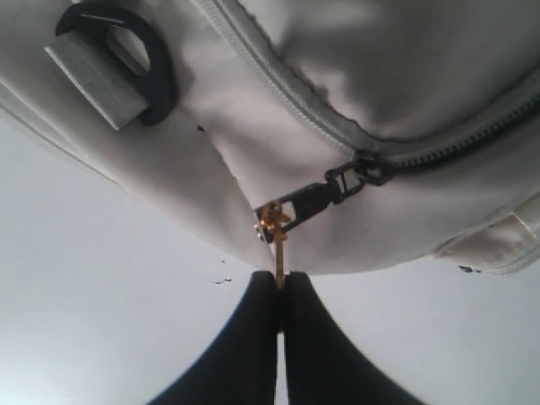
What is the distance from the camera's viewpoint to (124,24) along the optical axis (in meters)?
0.16

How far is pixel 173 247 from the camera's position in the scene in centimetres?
36.4

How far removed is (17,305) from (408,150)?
0.40m

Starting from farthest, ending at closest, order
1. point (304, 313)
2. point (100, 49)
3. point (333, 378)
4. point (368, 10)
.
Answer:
point (100, 49) → point (368, 10) → point (304, 313) → point (333, 378)

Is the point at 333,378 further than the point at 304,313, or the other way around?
the point at 304,313

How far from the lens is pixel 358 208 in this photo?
0.548 feet

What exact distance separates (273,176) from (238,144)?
0.062ft

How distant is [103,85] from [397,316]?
0.26m

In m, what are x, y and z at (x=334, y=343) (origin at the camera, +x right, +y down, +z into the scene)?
(0.012, 0.026, 0.082)

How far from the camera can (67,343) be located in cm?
40.9

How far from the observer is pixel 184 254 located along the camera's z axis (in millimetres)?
362

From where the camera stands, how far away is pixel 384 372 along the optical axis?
34.4 cm

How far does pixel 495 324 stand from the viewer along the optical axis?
0.32 m

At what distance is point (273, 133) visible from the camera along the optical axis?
0.16 m

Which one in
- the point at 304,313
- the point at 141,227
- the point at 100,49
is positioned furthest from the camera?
the point at 141,227

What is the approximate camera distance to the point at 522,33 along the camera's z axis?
0.13 metres

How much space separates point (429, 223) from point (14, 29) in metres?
0.17

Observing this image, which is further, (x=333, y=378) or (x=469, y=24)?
(x=469, y=24)

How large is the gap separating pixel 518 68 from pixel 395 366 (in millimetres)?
262

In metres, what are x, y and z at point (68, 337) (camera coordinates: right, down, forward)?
(-0.182, 0.121, 0.407)

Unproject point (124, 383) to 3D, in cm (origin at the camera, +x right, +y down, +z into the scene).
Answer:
(-13.0, 16.2, 40.5)

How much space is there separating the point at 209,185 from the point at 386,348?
0.23 meters

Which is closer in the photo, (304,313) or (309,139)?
(304,313)
